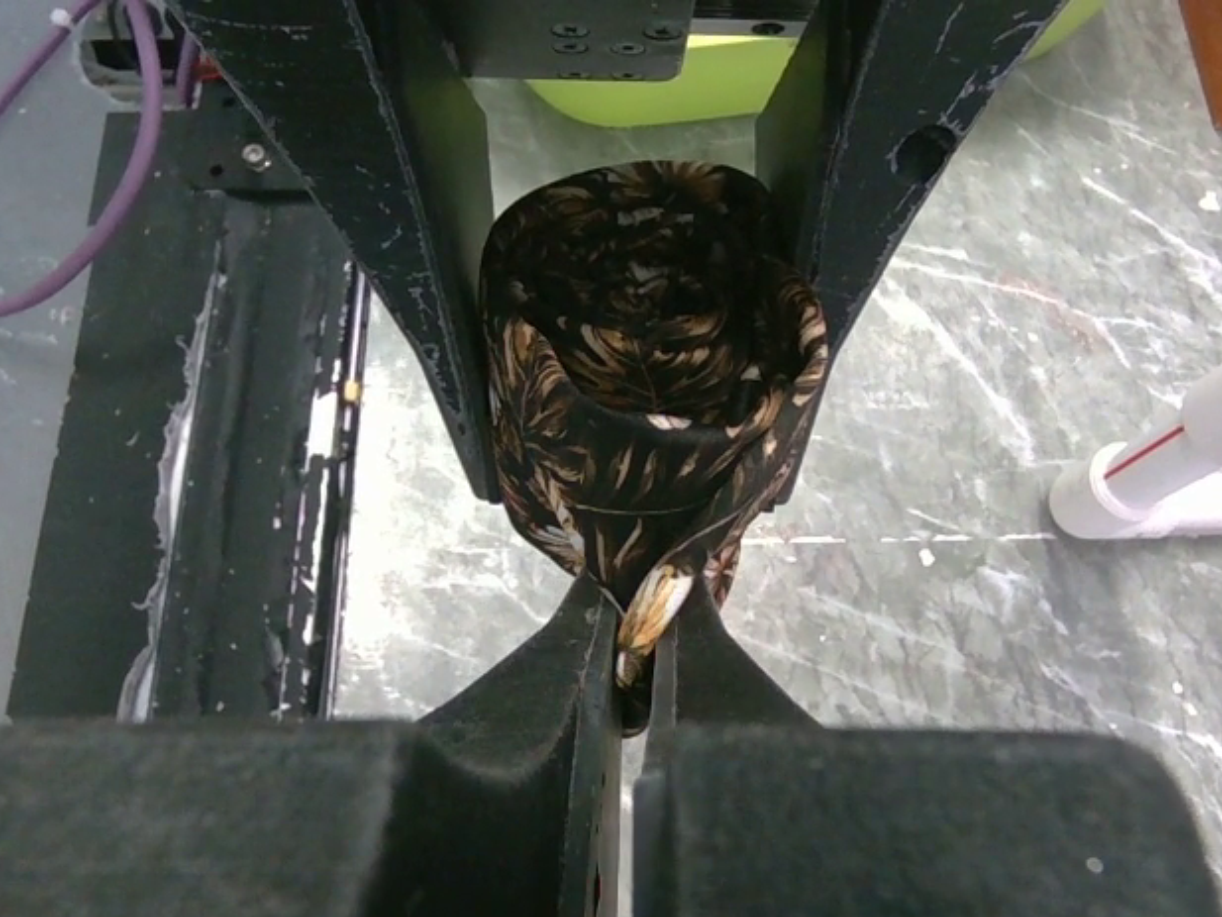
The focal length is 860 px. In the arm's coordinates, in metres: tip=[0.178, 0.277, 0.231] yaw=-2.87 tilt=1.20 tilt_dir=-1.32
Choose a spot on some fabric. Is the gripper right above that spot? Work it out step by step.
Fabric: at (656, 335)
Going straight down, the gripper lands at: (648, 579)
Error right in the picture ≈ 0.000 m
Error up in the picture ≈ 0.029 m
Picture right, in the arm's axes = (cos(yaw), sin(yaw)) = (cos(-2.87), sin(-2.87)) = (-0.963, -0.268)
Picture up, in the arm's axes = (-sin(yaw), cos(yaw)) = (0.268, -0.963)
Move = error right * picture right + error up * picture up = 0.000 * (-0.963, -0.268) + 0.029 * (0.268, -0.963) = (0.008, -0.028) m
New position = tip + move = (0.178, 0.277) + (0.008, -0.028) = (0.186, 0.249) m
Length of the move = sqrt(0.008^2 + (-0.028)^2) = 0.029 m
Lined up (within 0.02 m)? 0.029 >= 0.02, so no
